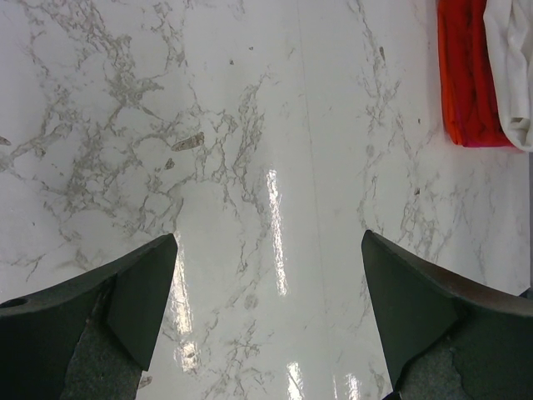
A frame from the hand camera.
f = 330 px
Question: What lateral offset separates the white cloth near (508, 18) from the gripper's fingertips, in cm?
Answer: 25.0 to the right

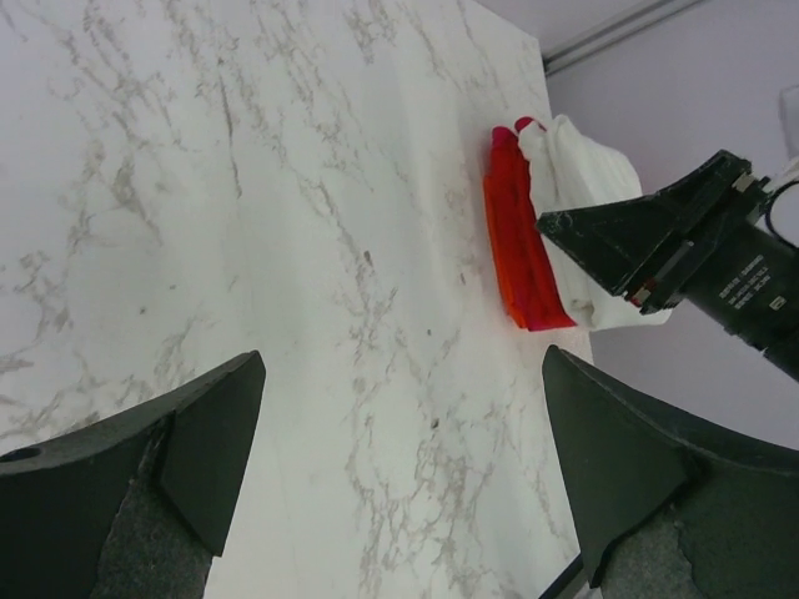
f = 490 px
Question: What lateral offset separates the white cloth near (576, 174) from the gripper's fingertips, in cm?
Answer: 17.0 to the right

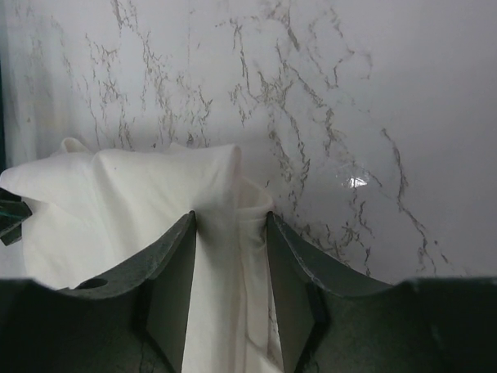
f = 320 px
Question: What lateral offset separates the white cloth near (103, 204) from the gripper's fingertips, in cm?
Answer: 7.5 to the left

